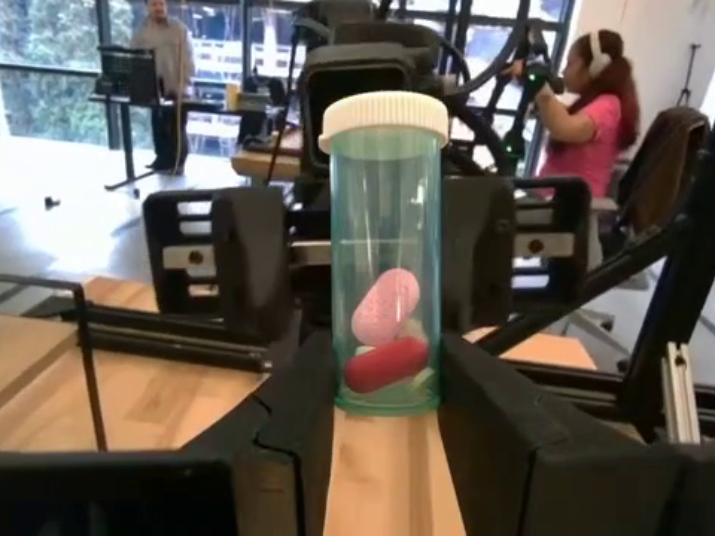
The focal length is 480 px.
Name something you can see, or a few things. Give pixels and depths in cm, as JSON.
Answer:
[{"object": "pale green medicine bottle", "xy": [385, 255], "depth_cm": 9.6}]

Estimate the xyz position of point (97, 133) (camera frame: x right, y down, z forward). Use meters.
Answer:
(-2.406, -1.248, 4.343)

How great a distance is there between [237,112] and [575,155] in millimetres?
2938

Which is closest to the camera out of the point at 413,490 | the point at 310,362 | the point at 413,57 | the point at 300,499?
the point at 300,499

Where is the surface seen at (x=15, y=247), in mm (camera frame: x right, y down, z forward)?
(-1979, -117, 2682)

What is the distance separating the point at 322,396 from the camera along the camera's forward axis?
0.078m

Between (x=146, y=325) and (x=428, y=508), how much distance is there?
409 mm

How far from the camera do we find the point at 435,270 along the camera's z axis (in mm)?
101

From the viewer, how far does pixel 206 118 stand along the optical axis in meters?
4.133

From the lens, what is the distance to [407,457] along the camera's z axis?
465 mm

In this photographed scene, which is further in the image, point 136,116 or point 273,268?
point 136,116

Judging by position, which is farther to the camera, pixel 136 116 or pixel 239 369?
pixel 136 116

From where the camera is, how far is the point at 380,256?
96 millimetres

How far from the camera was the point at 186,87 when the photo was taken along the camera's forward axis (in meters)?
4.002

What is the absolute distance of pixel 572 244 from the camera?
206 mm

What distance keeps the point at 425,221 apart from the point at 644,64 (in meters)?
4.562

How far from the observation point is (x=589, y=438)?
0.062m

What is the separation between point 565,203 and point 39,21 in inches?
207.15
